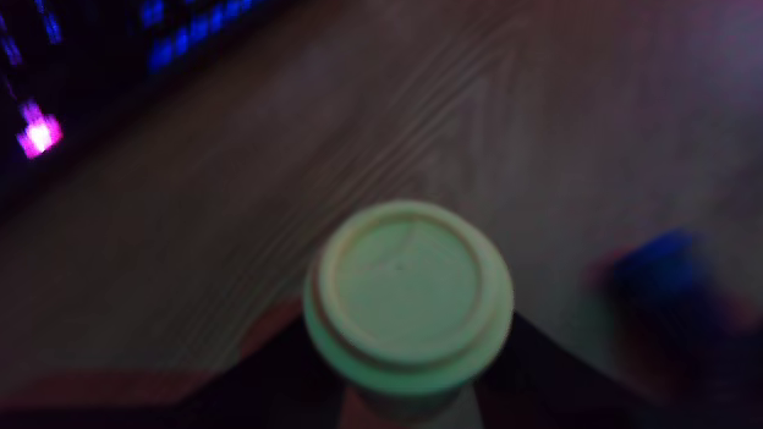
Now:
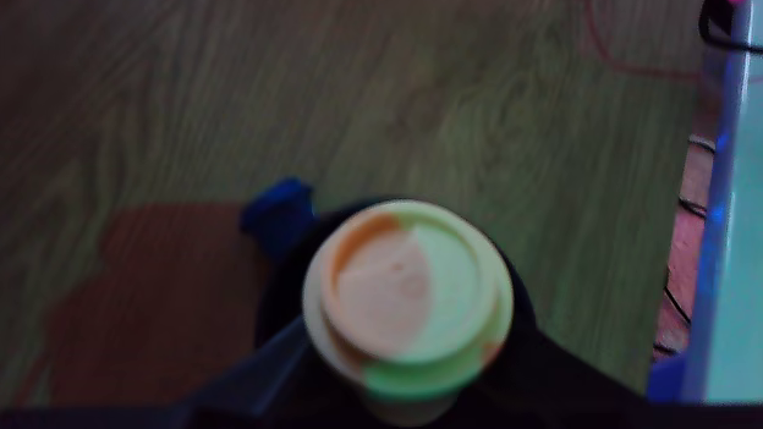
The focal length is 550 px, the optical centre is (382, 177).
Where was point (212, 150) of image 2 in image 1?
[539, 201]
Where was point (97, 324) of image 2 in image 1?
hidden
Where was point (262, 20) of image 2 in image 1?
[561, 93]
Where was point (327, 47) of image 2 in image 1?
[630, 123]
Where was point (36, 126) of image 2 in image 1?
[362, 155]
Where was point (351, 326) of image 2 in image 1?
moved
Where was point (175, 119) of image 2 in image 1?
[496, 167]
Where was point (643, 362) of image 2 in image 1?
out of view
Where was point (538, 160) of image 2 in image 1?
out of view
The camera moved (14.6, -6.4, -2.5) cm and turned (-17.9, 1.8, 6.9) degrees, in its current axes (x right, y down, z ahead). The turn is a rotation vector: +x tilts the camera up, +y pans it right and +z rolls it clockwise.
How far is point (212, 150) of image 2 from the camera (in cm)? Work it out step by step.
Match in image 1: (539, 201)
Lens distortion: small
With the camera's turn undone = (539, 201) rotated by (17.9, -1.8, -6.9) degrees = (518, 7)
Disparity in x = 518 - 212 = 306 px
Pixels from centre = 518 - 382 = 136 px
Depth = (focal length * move right - pixels from centre * move ahead) / disparity = (550 * 14.6 - 136 * (-2.5)) / 306 = (8030 - (-340)) / 306 = 8370 / 306 = 27.4 cm
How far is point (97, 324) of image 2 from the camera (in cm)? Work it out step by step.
Match in image 1: hidden, so can't triangulate
Depth ~ 24.0 cm
